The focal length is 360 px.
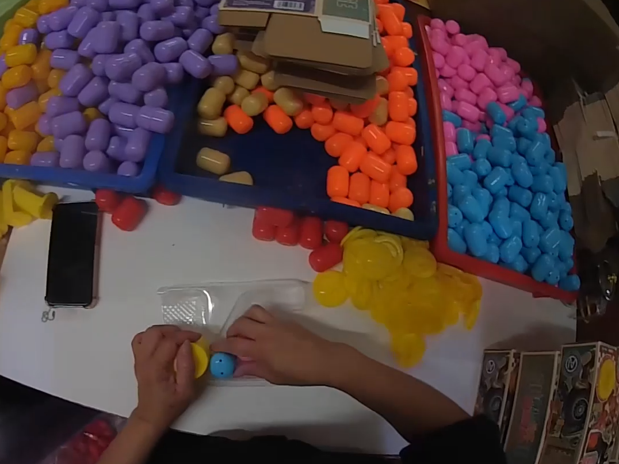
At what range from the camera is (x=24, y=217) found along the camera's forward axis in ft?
1.274

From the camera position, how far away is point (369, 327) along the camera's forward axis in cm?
46.7

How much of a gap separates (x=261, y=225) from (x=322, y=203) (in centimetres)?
8.5

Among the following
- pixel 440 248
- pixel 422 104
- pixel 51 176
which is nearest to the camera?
pixel 51 176

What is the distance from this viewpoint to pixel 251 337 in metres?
0.371

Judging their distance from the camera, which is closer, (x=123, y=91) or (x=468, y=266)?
(x=123, y=91)

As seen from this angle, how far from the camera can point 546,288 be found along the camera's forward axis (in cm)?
50.7

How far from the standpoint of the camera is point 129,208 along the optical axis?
1.407 feet

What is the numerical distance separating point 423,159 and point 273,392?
15.58 inches

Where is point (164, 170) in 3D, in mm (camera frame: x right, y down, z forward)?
(-171, -77, 396)

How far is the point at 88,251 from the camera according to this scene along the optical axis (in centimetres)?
40.1

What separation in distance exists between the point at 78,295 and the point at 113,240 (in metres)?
0.089

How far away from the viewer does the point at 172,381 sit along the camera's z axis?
1.080 feet

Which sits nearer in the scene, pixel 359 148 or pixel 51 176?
pixel 51 176

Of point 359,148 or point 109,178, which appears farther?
point 359,148

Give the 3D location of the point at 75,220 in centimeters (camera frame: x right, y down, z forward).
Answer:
(-31.4, -2.4, 40.6)

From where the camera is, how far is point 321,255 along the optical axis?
47.3cm

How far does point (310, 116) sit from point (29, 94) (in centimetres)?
42.5

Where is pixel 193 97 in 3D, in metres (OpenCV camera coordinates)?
(-0.152, -0.189, 0.445)

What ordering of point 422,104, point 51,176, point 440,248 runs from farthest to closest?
point 422,104 > point 440,248 > point 51,176

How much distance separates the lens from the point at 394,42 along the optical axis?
0.526 metres

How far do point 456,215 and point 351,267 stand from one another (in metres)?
0.179

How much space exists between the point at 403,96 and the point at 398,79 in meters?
0.041
